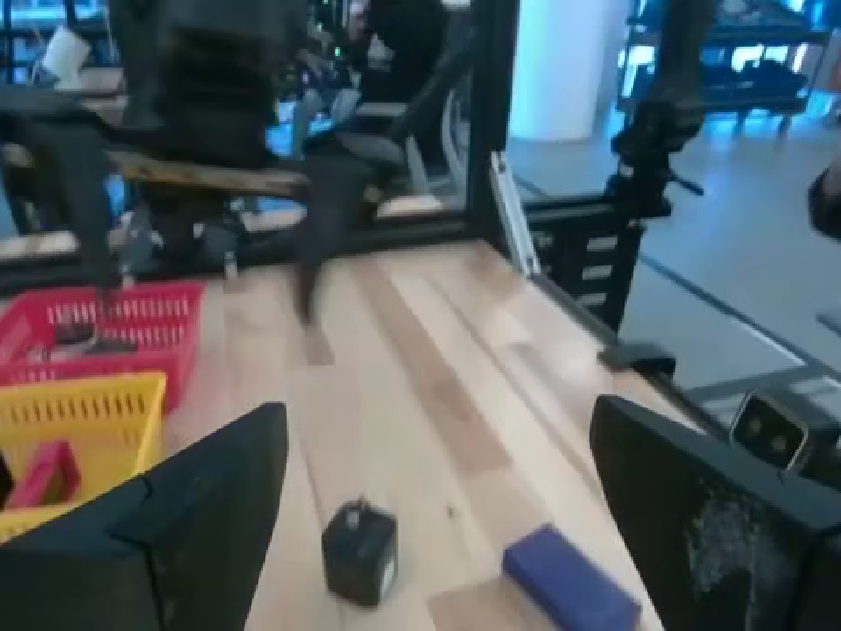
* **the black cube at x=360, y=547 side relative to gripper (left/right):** left
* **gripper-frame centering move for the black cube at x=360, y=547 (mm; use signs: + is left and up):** (28, -144)
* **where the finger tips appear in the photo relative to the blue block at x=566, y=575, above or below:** above
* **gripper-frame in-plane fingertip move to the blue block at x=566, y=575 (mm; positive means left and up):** (-76, -162)
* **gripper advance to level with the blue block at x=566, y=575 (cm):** 12.7
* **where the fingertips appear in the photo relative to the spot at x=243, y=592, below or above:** above
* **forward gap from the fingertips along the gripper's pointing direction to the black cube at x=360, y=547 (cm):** 12.6
